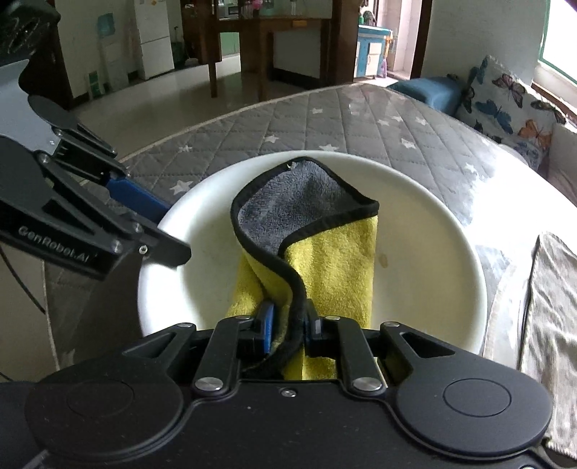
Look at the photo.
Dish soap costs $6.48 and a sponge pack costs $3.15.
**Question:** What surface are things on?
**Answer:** A grey quilted cover with stars

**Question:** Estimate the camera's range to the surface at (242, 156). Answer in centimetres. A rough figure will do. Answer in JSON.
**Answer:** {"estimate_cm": 31}

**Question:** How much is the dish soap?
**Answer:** $6.48

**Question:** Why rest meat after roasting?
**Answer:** Resting helps the meat keep its juices when it is cut.

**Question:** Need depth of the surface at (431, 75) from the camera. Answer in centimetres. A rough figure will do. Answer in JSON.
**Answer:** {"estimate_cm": 142}

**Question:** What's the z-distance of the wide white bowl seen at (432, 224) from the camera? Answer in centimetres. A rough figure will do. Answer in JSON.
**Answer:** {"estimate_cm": 19}

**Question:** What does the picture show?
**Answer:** A gripper holds a folded two-coloured cloth over a round white dish.

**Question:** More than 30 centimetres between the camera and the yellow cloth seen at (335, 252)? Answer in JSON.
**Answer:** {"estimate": false}

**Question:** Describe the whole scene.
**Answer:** A black gripper holds a yellow and dark grey cloth over a round white dish. The dish sits on a grey quilted cover patterned with stars. Behind it are a patterned cushion, wooden furniture and a room with a shiny floor.

